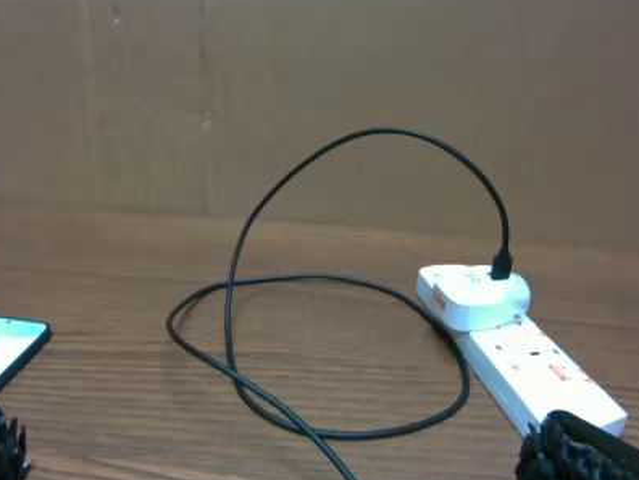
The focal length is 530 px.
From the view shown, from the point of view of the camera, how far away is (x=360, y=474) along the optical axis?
0.309 metres

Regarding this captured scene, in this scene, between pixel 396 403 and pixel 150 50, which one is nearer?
pixel 396 403

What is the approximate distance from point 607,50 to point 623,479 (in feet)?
1.859

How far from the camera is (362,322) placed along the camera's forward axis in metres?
0.452

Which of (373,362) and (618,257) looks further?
(618,257)

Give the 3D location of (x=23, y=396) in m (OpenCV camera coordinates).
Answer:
(-0.203, 0.108, 0.343)

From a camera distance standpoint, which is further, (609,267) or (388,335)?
(609,267)

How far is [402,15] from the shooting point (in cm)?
53.4

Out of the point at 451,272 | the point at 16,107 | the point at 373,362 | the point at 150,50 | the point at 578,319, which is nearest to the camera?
the point at 373,362

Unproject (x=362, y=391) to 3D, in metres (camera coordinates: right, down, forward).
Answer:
(0.030, 0.107, 0.373)

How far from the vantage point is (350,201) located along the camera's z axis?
62.0cm

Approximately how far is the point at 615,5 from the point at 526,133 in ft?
0.452

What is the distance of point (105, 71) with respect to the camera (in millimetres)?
578

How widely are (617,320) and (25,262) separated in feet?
1.847

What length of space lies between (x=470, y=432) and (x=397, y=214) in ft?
1.039

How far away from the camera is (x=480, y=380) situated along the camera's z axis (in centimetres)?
39.2

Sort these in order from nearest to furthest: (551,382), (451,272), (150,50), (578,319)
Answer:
(551,382) → (451,272) → (578,319) → (150,50)

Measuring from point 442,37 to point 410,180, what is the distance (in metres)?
0.153

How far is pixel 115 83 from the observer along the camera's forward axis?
58.3 centimetres

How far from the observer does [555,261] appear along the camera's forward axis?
1.896ft

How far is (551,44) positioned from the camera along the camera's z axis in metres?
0.536

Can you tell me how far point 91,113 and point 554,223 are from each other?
1.805 feet

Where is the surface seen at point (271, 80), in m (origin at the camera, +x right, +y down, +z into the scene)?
(-0.053, -0.174, 0.569)
